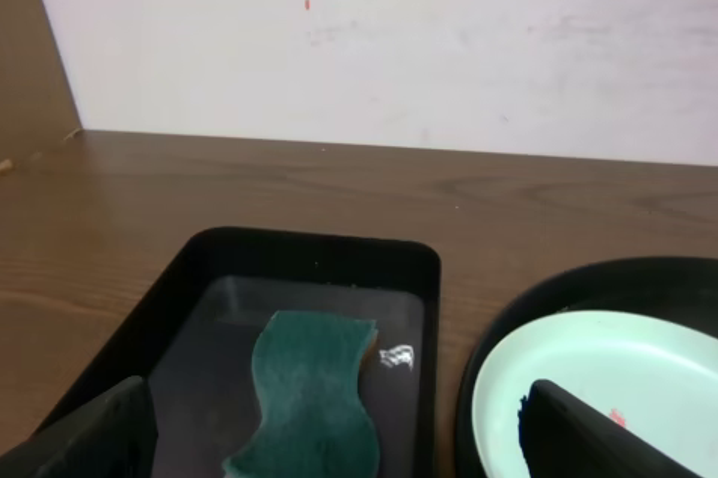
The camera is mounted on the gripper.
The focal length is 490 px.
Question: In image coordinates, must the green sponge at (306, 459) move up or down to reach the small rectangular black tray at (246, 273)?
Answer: up

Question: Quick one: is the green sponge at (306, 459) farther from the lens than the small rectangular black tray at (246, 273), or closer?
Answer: closer

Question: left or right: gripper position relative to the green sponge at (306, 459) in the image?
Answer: right

